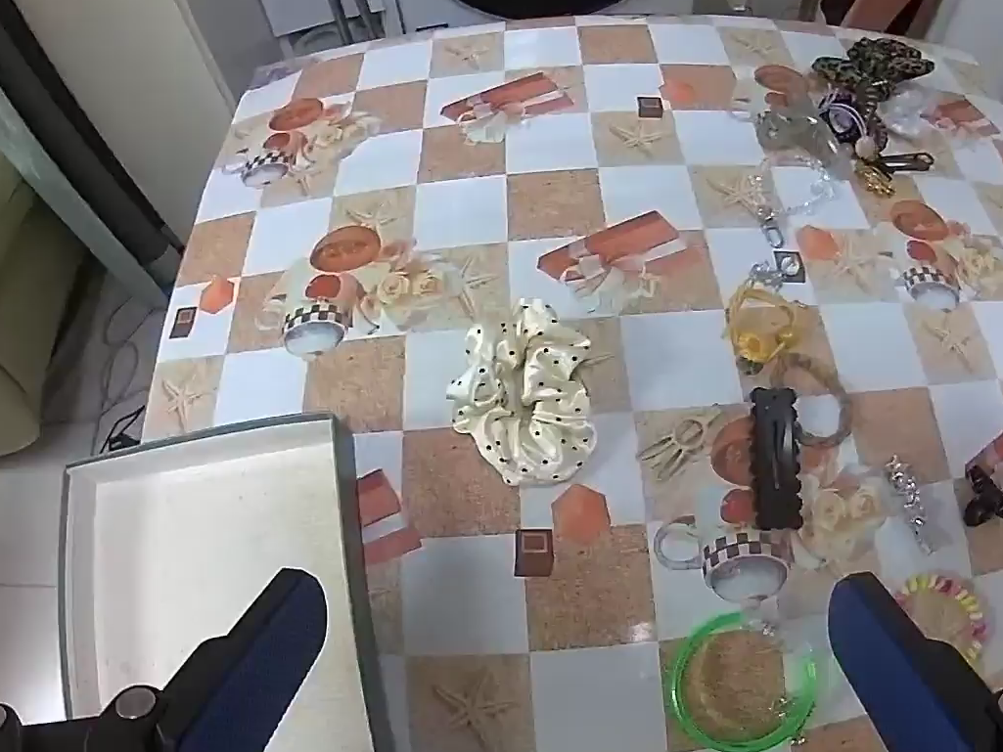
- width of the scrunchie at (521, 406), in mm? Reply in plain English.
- The real width of the scrunchie at (521, 406) is roughly 73 mm.
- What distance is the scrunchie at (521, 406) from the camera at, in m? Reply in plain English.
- From where the picture was taken, the scrunchie at (521, 406) is about 0.321 m away.
